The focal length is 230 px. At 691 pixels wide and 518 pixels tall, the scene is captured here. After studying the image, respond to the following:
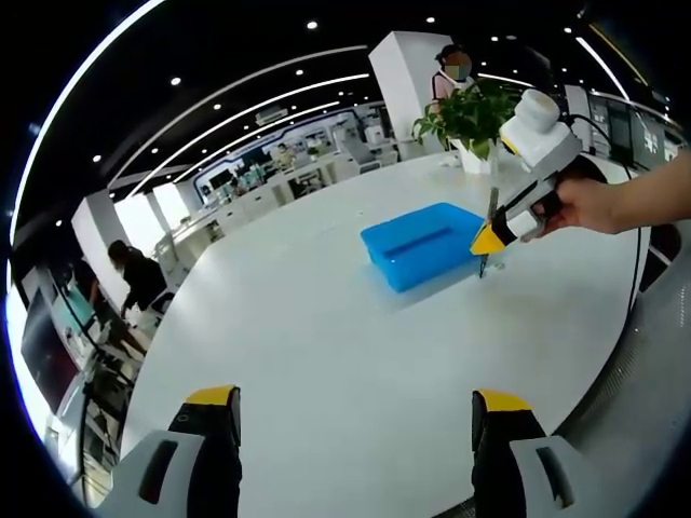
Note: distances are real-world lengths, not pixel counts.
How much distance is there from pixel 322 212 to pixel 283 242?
18.1 cm

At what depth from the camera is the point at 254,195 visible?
2137mm

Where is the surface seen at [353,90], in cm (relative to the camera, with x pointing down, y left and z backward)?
(-416.5, 9.2, -368.3)

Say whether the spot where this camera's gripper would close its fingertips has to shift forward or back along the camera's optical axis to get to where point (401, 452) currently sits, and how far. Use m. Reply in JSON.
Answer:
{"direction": "forward", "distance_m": 0.033}

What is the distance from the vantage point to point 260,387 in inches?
9.53

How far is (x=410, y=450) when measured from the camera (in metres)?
0.147

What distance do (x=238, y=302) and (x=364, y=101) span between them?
541.0 centimetres

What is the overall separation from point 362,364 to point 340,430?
7.6cm

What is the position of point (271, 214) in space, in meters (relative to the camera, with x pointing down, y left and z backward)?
(-0.305, 0.392, -0.955)

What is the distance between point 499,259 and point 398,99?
286.1 centimetres

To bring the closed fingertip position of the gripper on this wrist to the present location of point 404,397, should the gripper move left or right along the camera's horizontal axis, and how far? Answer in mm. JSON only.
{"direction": "right", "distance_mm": 40}

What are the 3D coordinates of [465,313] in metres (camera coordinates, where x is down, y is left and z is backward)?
(0.037, -0.125, -0.242)

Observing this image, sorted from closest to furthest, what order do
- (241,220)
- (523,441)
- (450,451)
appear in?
(523,441)
(450,451)
(241,220)

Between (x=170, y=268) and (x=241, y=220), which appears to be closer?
(x=170, y=268)

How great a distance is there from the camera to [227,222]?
83.73 inches

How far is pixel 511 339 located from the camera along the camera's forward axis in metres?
0.194

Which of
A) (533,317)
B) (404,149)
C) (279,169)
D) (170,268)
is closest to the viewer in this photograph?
(533,317)

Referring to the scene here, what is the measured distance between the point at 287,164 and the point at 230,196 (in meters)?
1.275

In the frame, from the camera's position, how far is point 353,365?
23.7cm

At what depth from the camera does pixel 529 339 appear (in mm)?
183

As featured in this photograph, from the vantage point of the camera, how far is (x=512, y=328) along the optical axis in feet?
0.664

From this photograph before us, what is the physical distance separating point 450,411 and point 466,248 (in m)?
0.219

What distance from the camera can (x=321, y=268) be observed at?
0.421 m

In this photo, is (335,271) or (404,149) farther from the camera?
(404,149)

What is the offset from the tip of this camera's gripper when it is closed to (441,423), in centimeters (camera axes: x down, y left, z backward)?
(6.3, -6.7, -4.2)

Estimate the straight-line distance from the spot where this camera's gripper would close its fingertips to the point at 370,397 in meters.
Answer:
0.101

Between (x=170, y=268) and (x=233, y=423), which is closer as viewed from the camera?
(x=233, y=423)
